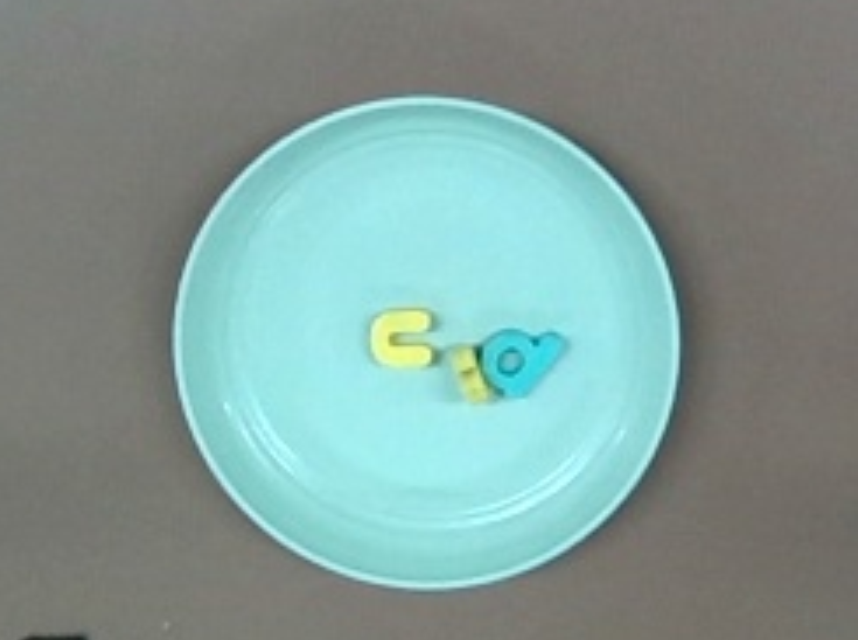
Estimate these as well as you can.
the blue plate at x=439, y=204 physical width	19.8 centimeters
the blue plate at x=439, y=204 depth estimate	54.3 centimeters
